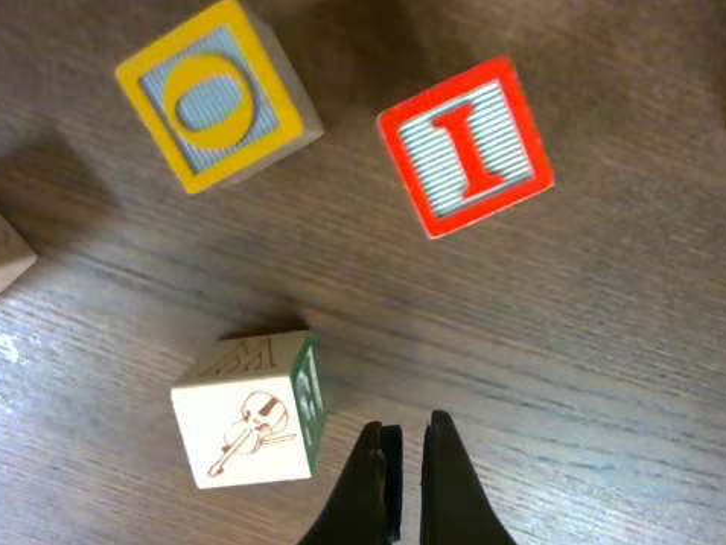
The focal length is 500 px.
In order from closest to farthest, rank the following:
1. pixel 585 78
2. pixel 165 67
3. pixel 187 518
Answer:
pixel 165 67 → pixel 585 78 → pixel 187 518

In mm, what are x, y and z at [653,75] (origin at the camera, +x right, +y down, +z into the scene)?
(77, -52, 125)

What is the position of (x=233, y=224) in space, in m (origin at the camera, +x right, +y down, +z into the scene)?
(-0.037, -0.014, 0.143)

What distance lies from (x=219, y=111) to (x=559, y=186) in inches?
3.53

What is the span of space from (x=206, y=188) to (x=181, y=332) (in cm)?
5.9

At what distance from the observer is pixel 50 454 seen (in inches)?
6.59

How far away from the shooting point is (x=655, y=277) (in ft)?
0.46

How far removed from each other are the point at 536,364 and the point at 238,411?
87mm

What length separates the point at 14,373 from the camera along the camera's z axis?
161 millimetres

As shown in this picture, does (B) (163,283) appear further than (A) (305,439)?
Yes

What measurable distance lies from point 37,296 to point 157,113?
8.1cm

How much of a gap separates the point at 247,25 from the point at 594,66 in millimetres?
88

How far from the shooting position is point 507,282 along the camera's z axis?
142mm

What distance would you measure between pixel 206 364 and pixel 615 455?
13.0cm

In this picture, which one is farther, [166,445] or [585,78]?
[166,445]

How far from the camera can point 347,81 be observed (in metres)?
0.13

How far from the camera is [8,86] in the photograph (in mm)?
138

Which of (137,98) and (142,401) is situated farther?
(142,401)

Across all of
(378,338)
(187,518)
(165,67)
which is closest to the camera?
(165,67)

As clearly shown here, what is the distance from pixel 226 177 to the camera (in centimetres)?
11.2

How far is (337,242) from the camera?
0.14m

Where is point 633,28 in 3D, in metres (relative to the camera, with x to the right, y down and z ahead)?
(0.070, -0.063, 0.123)

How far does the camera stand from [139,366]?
15.7 centimetres
